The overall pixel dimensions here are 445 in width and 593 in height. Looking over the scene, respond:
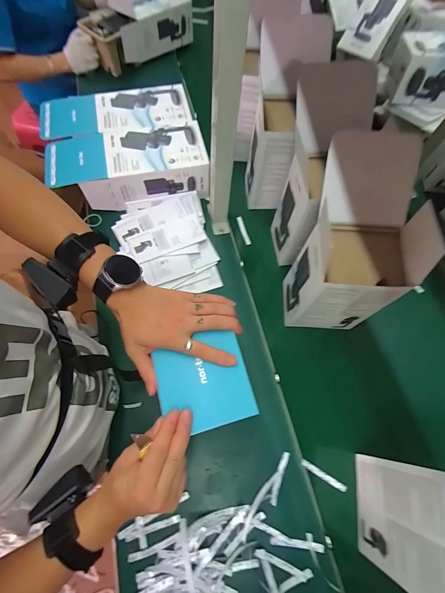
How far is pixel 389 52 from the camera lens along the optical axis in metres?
1.043

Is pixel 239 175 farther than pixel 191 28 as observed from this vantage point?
No

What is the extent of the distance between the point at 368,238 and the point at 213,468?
19.48 inches

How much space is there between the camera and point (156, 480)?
1.000 feet

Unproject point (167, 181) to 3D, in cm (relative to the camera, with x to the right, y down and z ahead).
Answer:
(-13.1, -27.7, 68.3)

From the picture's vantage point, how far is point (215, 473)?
1.712ft

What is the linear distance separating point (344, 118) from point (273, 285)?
41.5 cm

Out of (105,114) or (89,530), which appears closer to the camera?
(89,530)

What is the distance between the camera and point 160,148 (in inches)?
26.98

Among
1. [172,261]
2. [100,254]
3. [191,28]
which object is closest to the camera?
[100,254]

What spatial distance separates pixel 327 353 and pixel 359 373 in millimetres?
87

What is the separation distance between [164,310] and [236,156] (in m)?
0.651

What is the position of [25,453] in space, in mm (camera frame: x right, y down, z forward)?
(-210, 167, 304)

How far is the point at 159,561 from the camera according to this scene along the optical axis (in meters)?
0.463

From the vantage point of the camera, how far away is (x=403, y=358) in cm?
67.7

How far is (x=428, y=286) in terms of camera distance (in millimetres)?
700

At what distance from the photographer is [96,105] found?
0.734 m

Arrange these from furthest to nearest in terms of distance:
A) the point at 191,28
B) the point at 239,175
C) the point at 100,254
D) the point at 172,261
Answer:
1. the point at 191,28
2. the point at 239,175
3. the point at 172,261
4. the point at 100,254

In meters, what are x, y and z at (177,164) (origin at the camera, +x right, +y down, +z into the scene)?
(-0.106, -0.311, 0.672)

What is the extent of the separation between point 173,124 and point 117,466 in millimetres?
754

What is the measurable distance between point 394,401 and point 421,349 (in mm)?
137

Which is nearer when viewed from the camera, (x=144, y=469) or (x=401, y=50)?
(x=144, y=469)

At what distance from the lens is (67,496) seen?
34.4 cm
